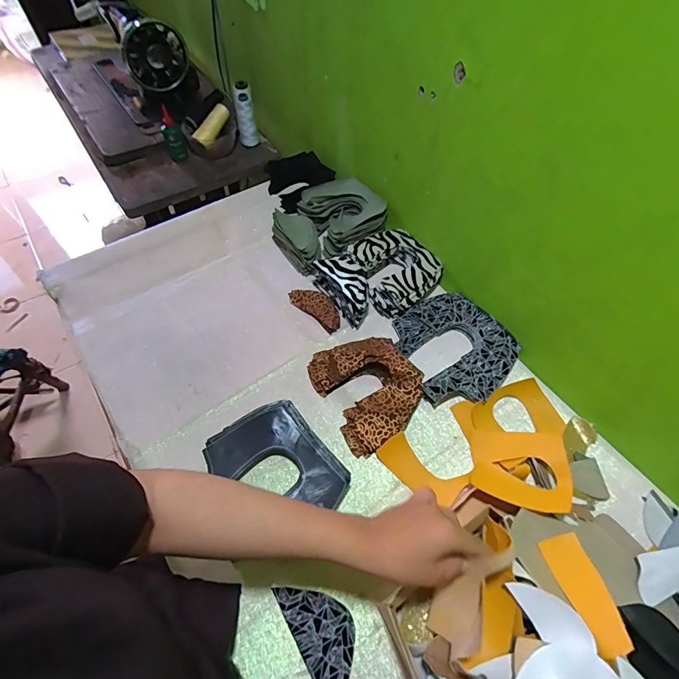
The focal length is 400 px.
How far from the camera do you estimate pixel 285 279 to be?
2.514 feet

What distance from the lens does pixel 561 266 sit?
21.32 inches

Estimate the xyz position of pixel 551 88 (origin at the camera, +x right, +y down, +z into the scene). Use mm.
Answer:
(243, -287, 459)

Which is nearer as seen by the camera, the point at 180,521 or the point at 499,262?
the point at 180,521

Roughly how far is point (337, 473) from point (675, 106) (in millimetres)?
535

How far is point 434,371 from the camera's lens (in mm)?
641

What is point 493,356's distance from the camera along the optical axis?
652mm

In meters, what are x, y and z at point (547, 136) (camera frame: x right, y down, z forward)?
(0.251, -0.246, 0.484)

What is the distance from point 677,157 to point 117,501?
1.912 ft

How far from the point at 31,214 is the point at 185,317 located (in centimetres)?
221.5

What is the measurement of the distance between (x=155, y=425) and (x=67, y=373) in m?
1.158

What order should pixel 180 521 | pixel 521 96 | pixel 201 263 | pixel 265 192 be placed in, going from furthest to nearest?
pixel 265 192
pixel 201 263
pixel 521 96
pixel 180 521

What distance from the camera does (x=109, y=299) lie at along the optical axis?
0.736 metres

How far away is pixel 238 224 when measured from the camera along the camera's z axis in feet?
2.785

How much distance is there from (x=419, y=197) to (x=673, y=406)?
49.2 cm

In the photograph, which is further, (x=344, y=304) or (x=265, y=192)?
(x=265, y=192)

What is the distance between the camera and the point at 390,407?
59.8cm

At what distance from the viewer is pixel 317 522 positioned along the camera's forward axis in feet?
1.168

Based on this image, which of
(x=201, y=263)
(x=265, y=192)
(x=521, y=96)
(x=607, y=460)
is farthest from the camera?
(x=265, y=192)

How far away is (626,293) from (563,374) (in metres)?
0.172

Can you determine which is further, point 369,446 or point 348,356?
point 348,356

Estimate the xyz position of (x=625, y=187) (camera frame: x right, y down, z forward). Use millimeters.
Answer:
(308, -164, 431)

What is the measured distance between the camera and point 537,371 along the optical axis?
0.659m
